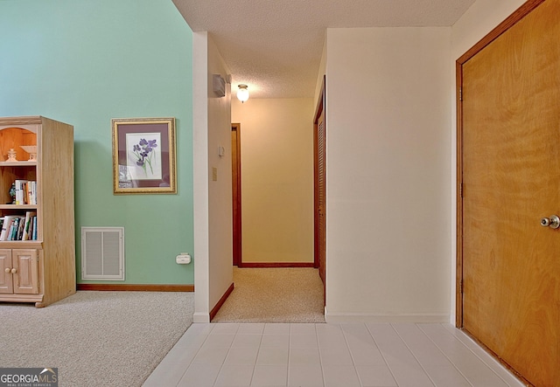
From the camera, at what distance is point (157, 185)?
3.67 meters

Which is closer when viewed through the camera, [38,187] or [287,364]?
[287,364]

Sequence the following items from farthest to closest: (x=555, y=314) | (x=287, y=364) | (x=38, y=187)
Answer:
(x=38, y=187) > (x=287, y=364) > (x=555, y=314)

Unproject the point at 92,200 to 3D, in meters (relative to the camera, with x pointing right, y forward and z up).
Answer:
(-2.09, 3.73, -0.08)

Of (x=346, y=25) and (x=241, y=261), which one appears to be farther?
(x=241, y=261)

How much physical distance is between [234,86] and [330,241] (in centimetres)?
259

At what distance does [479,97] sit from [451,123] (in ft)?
1.23

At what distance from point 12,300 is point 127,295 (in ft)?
3.36

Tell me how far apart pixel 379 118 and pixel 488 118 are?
2.53 ft

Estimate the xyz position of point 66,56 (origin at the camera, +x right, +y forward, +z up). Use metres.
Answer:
(-2.38, 3.75, 1.54)

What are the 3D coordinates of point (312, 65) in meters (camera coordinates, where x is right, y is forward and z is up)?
(0.35, 3.55, 1.36)

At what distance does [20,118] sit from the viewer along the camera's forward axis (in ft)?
10.5

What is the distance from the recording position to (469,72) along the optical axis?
96.3 inches

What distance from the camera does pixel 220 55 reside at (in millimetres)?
3266

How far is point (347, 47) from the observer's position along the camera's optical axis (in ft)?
8.92

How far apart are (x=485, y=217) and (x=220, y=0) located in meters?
2.33

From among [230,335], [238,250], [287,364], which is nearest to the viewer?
[287,364]

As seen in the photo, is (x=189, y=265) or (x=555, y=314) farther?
(x=189, y=265)

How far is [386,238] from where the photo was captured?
8.89 ft

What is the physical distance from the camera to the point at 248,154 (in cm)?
485

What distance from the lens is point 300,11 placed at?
2455mm

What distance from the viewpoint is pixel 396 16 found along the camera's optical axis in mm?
2525

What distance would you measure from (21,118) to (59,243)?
49.9 inches
